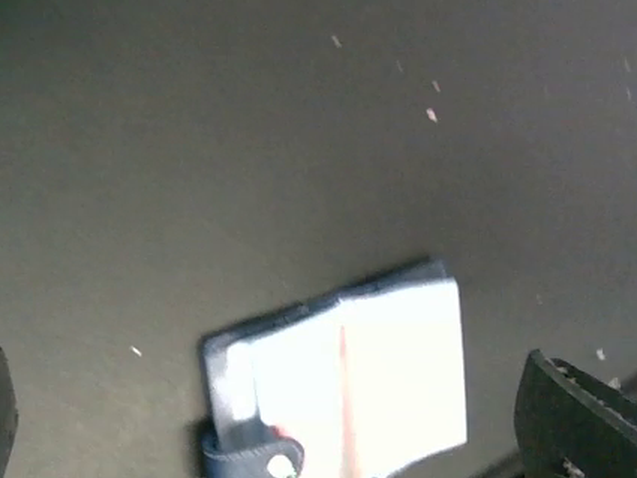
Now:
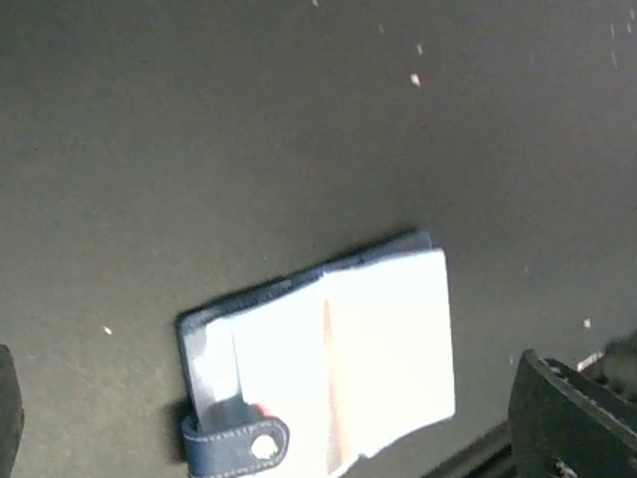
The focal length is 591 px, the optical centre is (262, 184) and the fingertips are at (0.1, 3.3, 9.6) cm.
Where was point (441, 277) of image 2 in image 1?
[453, 306]
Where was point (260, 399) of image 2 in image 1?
[277, 421]
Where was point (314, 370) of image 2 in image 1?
[329, 394]
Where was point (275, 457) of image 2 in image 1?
[290, 477]
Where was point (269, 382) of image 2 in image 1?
[286, 405]
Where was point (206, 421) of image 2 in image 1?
[225, 440]
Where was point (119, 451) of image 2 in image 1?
[142, 466]
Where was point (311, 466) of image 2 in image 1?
out of view
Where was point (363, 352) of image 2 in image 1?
[376, 377]
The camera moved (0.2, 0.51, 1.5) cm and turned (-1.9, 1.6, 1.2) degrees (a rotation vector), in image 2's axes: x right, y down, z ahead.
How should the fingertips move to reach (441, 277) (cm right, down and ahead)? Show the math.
In image 1: (453, 306)
Lens distortion: small
With the camera's turn undone = (453, 306) rotated by (1.9, -1.6, -1.2) degrees = (436, 281)
Disparity in x = 436 − 441 = -5 px, too small to triangulate
Estimated depth ≈ 32.5 cm
Right of the camera = (x − centre x) × depth / focal length = (441 − 262) × 32.5 / 591 = 9.8 cm
Down from the camera = (y − centre y) × depth / focal length = (277 − 184) × 32.5 / 591 = 5.1 cm
Offset = (right, down, depth) − fingertips = (9.8, 5.1, 32.5) − (0.1, 3.3, 9.6) = (9.7, 1.8, 22.9) cm
Between the fingers? no
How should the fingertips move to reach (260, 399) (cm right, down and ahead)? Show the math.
In image 1: (277, 421)
Lens distortion: small
With the camera's turn undone = (277, 421) rotated by (1.9, -1.6, -1.2) degrees = (265, 398)
Disparity in x = 265 − 260 = 5 px, too small to triangulate
Estimated depth ≈ 25.3 cm
Right of the camera = (x − centre x) × depth / focal length = (260 − 262) × 25.3 / 591 = -0.1 cm
Down from the camera = (y − centre y) × depth / focal length = (399 − 184) × 25.3 / 591 = 9.2 cm
Offset = (right, down, depth) − fingertips = (-0.1, 9.2, 25.3) − (0.1, 3.3, 9.6) = (-0.2, 5.9, 15.7) cm
Between the fingers? no
